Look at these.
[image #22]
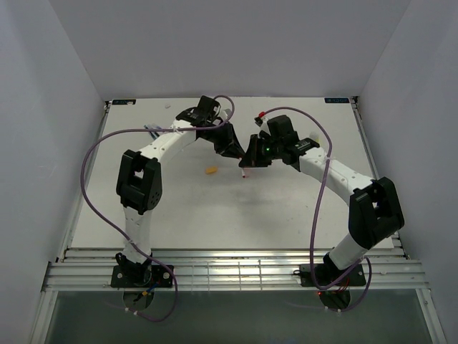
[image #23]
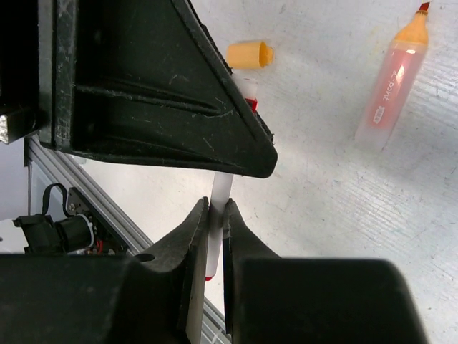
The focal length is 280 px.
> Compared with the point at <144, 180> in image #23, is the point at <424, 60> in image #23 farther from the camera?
nope
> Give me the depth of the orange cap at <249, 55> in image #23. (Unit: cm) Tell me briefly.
Estimated at 25.9 centimetres.
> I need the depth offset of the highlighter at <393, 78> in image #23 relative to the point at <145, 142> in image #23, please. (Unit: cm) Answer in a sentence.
It's 9.4 centimetres farther away.
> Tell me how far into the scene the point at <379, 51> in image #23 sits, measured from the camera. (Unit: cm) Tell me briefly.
21.3 centimetres.
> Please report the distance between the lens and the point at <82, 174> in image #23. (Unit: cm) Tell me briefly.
About 53.8 centimetres.
